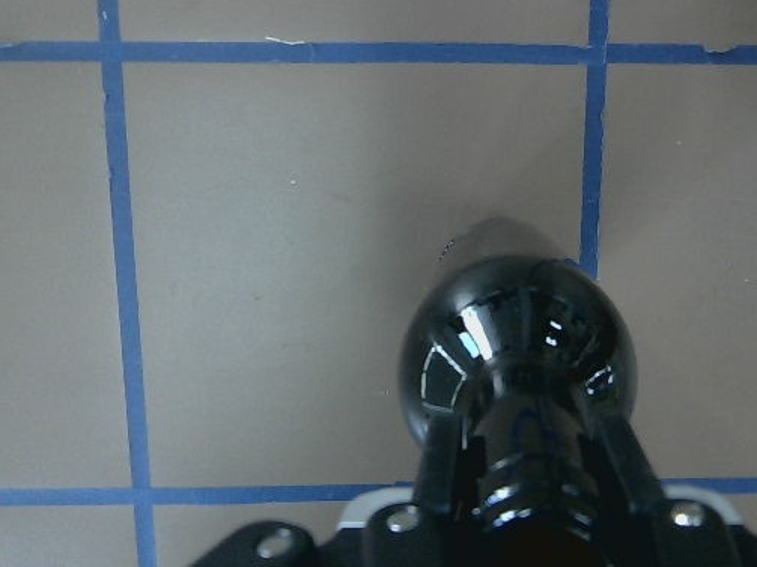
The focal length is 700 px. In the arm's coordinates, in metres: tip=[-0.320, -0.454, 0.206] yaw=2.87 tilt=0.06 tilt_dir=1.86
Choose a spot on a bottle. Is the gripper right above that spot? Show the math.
Bottle: at (518, 333)
Spot straight below the gripper: (483, 256)
Gap right in the image ~ 0.001 m
Gap up in the image ~ 0.017 m, ignoring height (the point only appears below the landing spot because of the viewpoint)
Image right, in the arm's axes = (cos(yaw), sin(yaw)) = (cos(2.87), sin(2.87)) = (-0.963, 0.268)
Image up, in the arm's axes = (-sin(yaw), cos(yaw)) = (-0.268, -0.963)
Move = gap right * image right + gap up * image up = 0.001 * (-0.963, 0.268) + 0.017 * (-0.268, -0.963) = (-0.006, -0.016) m
Goal = tip + move = (-0.320, -0.454) + (-0.006, -0.016) = (-0.326, -0.470) m
Distance to move = sqrt((-0.006)**2 + (-0.016)**2) = 0.017 m
Lined up (within 0.02 m)? 0.017 < 0.02, so yes
